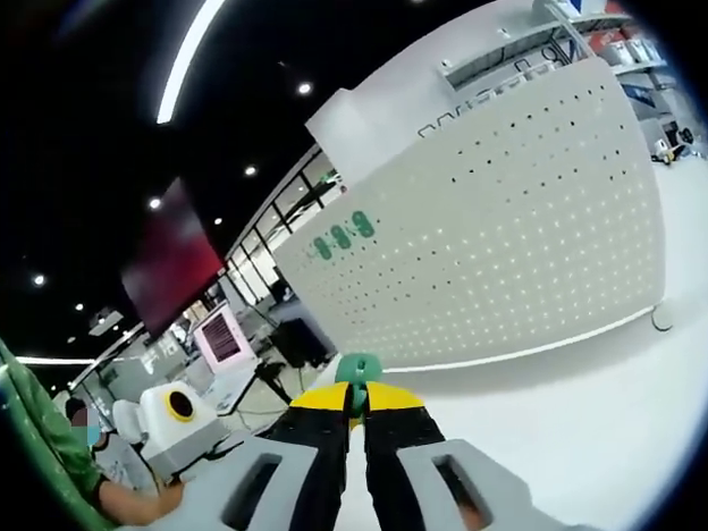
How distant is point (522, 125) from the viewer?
0.186m

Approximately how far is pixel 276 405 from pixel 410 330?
7.853 feet

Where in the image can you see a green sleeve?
(47, 445)

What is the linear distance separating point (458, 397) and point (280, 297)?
9.274 ft

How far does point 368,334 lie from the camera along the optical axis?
1.598 ft

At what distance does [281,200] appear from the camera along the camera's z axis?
14.812ft

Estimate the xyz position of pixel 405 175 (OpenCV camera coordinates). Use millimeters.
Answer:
(68, -119, 296)

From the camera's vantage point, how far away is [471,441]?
9.31 inches

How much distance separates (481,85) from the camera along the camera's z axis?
1674mm

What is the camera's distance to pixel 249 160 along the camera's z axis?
3372mm

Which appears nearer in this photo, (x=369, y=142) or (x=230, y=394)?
(x=230, y=394)

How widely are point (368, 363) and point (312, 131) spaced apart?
3.217 metres

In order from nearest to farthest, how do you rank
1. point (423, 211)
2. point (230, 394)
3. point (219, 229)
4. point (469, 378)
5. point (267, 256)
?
1. point (423, 211)
2. point (469, 378)
3. point (230, 394)
4. point (219, 229)
5. point (267, 256)

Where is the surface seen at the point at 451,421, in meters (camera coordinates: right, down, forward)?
(0.151, 0.242, 0.294)

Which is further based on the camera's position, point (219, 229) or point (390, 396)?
point (219, 229)

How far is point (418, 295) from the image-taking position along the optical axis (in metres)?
0.376

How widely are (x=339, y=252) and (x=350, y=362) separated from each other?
306mm

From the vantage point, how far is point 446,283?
338 mm
